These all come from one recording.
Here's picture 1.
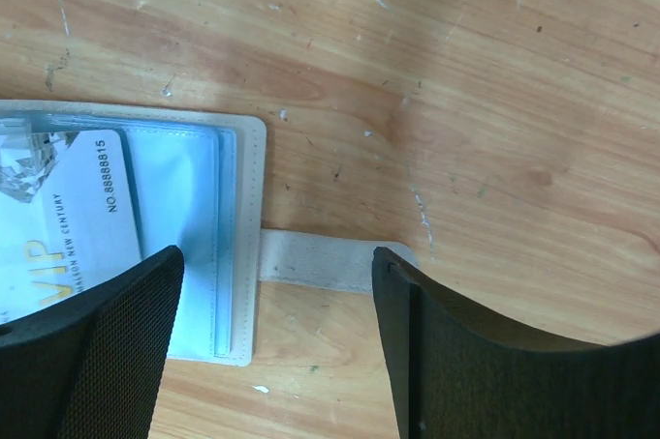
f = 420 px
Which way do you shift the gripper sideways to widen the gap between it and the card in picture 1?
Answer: right
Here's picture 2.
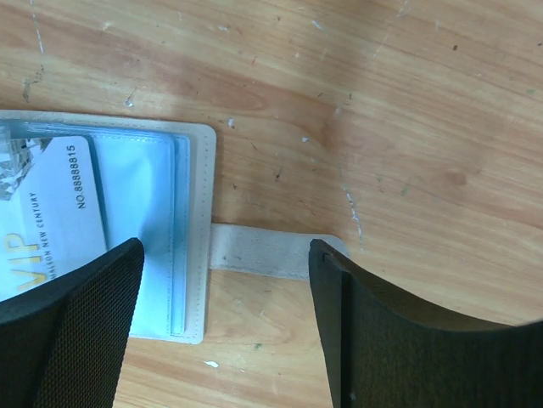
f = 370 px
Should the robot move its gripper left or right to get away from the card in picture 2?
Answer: right
